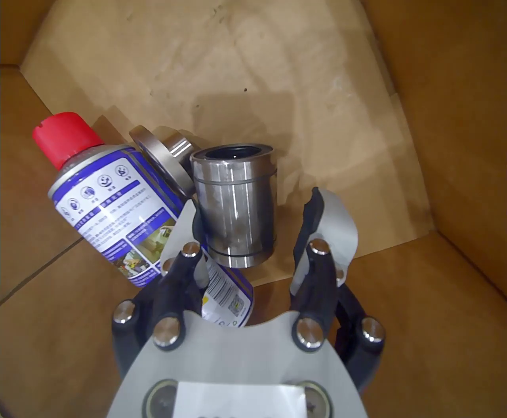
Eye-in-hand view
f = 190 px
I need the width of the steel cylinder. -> 4.1 cm
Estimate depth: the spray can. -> 10.6 cm
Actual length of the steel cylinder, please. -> 7.2 cm
